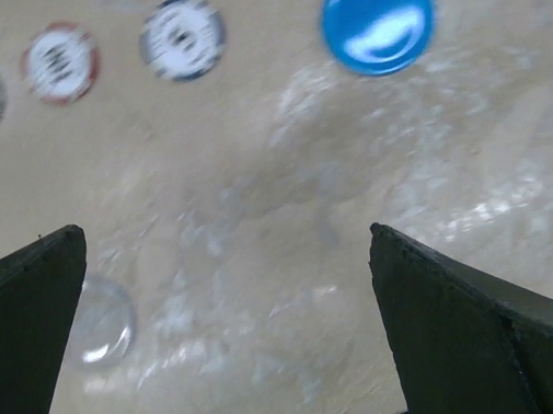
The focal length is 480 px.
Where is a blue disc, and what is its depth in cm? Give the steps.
Location: (376, 20)
Edges: (321, 19), (433, 19)
Apparent size = 433 − 321 = 112 px
True size ≈ 4.9 cm
Distance = focal length × true size ÷ apparent size = 480 × 4.9 ÷ 112 = 21.0 cm
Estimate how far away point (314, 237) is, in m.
0.231
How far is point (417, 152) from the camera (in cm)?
22.0
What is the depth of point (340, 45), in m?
0.218
